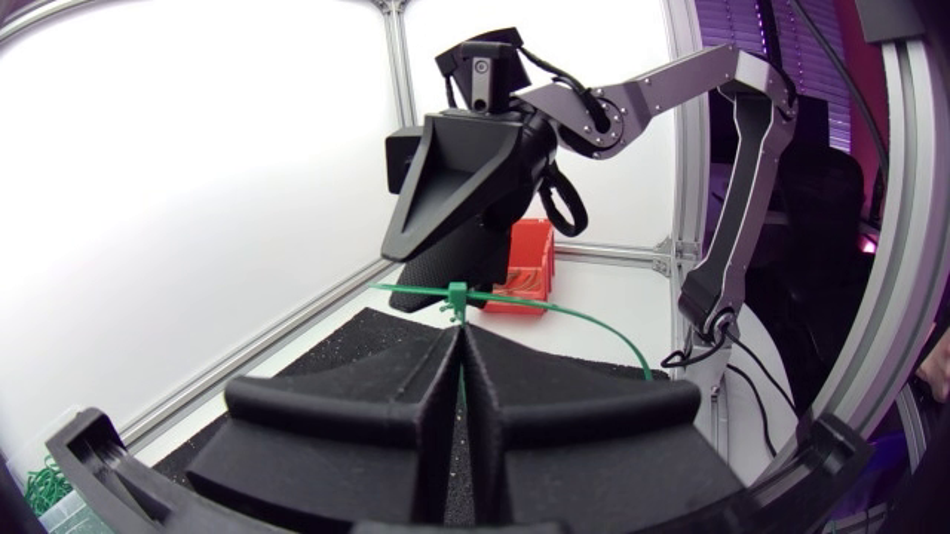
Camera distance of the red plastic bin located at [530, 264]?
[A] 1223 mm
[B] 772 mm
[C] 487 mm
B
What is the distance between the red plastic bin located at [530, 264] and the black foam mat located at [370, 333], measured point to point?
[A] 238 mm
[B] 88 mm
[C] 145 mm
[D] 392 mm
D
